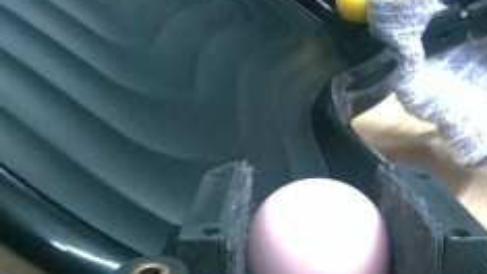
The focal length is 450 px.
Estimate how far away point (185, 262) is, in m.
0.07
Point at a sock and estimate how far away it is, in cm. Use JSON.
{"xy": [461, 90], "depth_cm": 29.0}
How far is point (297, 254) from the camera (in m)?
0.09
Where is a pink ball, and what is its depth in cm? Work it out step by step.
Position in the image: (318, 250)
Opposite edges: (249, 253), (388, 253)
Size in the image = 388 − 249 = 139 px
Actual size ≈ 2.9 cm
Depth = focal length × actual size / size in the image = 450 × 2.9 / 139 = 9.4 cm
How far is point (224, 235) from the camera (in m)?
0.07
